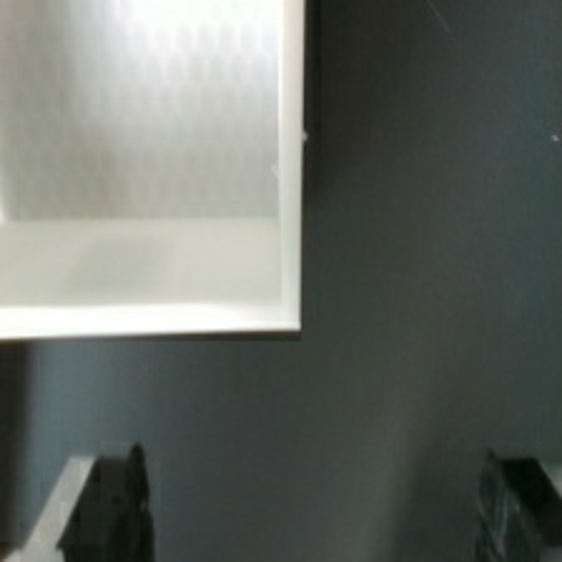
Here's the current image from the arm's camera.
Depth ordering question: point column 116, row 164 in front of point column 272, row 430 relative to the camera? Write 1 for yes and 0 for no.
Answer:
1
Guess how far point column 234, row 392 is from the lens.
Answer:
From where the picture was taken, point column 234, row 392 is about 161 millimetres away.
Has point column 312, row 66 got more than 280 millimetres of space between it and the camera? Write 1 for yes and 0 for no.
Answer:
0
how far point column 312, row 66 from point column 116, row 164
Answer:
The distance from point column 312, row 66 to point column 116, row 164 is 71 millimetres.
